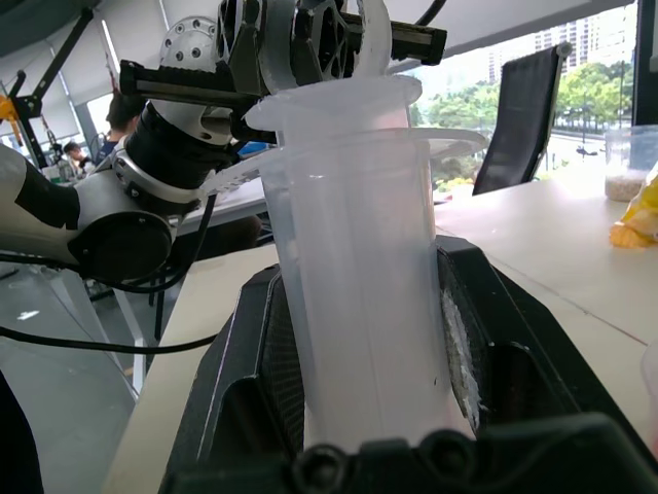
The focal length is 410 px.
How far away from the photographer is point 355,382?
0.08m

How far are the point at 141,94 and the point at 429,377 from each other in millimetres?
128

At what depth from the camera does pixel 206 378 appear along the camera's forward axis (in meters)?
0.06

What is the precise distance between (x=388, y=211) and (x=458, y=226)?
0.57 meters

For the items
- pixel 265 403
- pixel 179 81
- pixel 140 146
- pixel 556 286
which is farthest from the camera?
pixel 556 286

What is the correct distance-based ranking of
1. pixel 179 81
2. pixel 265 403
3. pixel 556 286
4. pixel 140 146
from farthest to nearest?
pixel 556 286, pixel 140 146, pixel 179 81, pixel 265 403

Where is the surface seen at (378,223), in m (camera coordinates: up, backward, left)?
(0.004, -0.076, -0.010)

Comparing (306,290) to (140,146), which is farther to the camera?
(140,146)

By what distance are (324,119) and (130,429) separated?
28.5cm

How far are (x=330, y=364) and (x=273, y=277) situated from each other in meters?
0.02

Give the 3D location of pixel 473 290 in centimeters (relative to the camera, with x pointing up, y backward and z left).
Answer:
(-0.8, -7.0, -2.6)

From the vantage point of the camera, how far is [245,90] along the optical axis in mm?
135

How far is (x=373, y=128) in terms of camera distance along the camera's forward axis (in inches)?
3.00

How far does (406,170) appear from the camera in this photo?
77 millimetres

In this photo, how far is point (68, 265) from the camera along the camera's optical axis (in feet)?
0.93

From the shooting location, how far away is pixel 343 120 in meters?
0.07

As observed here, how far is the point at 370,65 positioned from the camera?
0.264 ft

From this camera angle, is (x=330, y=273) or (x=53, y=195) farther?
(x=53, y=195)

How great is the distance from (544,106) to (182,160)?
3.217 feet

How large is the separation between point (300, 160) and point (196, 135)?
200mm

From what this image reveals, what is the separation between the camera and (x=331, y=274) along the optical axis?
0.08 meters

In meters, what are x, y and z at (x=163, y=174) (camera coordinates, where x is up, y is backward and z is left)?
(0.047, -0.263, 0.104)

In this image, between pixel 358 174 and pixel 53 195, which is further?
pixel 53 195
